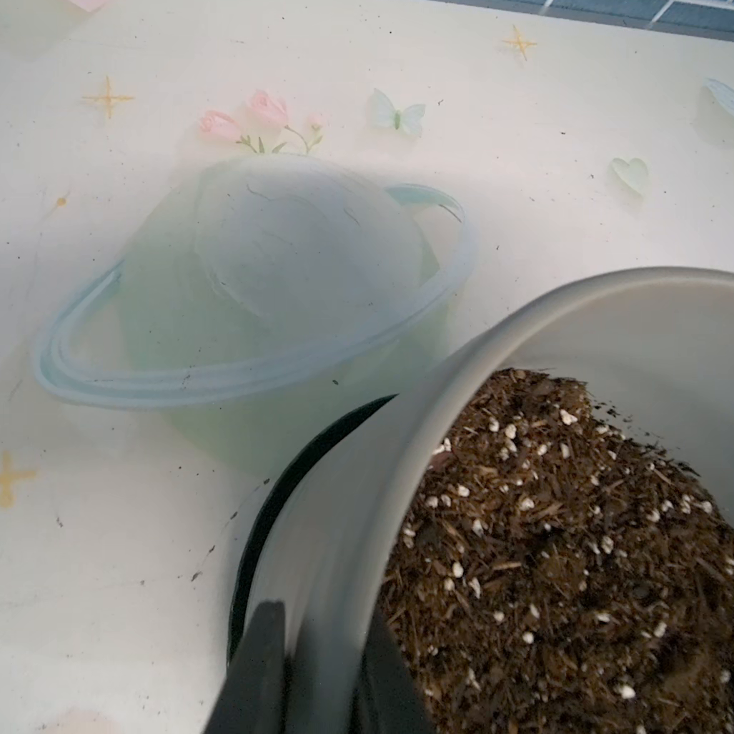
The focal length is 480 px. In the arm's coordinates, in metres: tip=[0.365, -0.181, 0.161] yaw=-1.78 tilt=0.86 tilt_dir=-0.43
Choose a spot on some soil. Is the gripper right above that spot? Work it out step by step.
Soil: pixel (577, 595)
Where the gripper would land: (242, 563)
Error right in the picture ≈ 0.101 m
Error up in the picture ≈ -0.006 m
Picture right, in the arm's axes = (cos(yaw), sin(yaw)) = (cos(-1.78), sin(-1.78)) = (-0.208, -0.978)
Picture up, in the arm's axes = (-sin(yaw), cos(yaw)) = (0.978, -0.208)
Move = error right × picture right + error up × picture up = 0.101 × (-0.208, -0.978) + (-0.006) × (0.978, -0.208) = (-0.027, -0.098) m
Target = tip + move = (0.365, -0.181) + (-0.027, -0.098) = (0.338, -0.279) m
Distance to move = √((-0.027)² + (-0.098)²) = 0.102 m
Lined up (within 0.02 m)? 0.102 ≥ 0.02, so no
